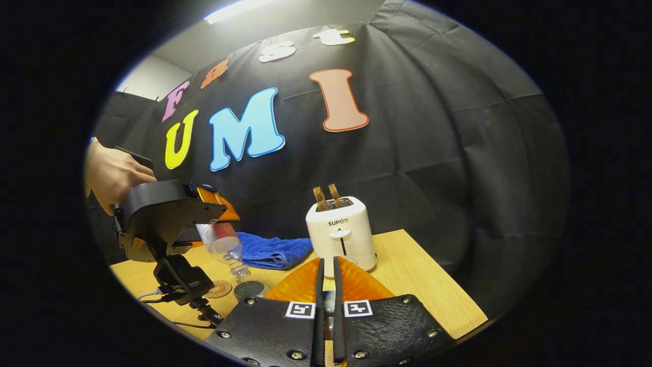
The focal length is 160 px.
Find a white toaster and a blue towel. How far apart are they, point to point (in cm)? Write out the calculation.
White toaster: pixel (338, 225), depth ≈ 28.0 cm
Blue towel: pixel (268, 254), depth ≈ 41.8 cm
Difference in the image plane ≈ 24.1 cm
Depth difference = 41.8 - 28.0 = 13.8 cm
Distance = √(difference in the image plane² + depth difference²) = √(24.1² + 13.8²) = 27.8 cm
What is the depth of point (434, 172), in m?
0.433
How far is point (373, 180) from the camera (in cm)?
50.8
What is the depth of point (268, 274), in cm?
34.6
